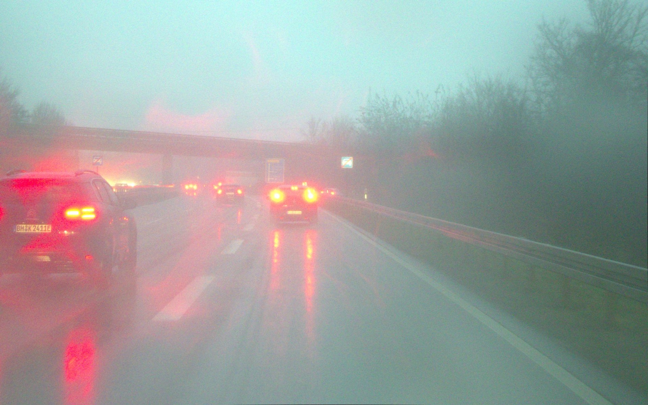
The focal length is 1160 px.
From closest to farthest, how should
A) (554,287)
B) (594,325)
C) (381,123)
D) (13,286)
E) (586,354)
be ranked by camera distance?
(586,354) < (594,325) < (13,286) < (554,287) < (381,123)

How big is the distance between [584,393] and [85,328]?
7895 millimetres

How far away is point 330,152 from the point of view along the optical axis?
63916 mm

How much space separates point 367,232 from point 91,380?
49727 mm

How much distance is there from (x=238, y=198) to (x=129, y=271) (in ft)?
182

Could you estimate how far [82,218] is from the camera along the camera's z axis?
574 inches

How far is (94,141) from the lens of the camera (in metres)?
63.5

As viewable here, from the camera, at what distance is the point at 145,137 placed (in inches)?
2520

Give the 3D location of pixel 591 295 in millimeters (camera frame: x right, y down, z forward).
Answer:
(3487, 1248, 14933)

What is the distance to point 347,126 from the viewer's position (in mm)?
63716

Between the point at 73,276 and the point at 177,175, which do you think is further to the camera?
the point at 177,175

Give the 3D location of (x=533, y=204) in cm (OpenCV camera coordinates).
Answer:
(922, 25, 5033)

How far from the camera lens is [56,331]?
566 inches

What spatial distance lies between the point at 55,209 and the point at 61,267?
2.36ft

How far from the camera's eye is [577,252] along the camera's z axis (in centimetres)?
3736

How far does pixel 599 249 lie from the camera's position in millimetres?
38198

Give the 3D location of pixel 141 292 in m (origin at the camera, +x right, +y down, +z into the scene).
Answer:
(-2.29, 1.19, 14.68)

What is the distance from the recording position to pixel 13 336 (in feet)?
47.2

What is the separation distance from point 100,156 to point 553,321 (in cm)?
5347

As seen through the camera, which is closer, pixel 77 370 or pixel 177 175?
pixel 77 370

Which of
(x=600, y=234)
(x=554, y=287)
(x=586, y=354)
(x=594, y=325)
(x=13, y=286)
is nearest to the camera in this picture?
(x=586, y=354)

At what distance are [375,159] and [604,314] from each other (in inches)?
2004
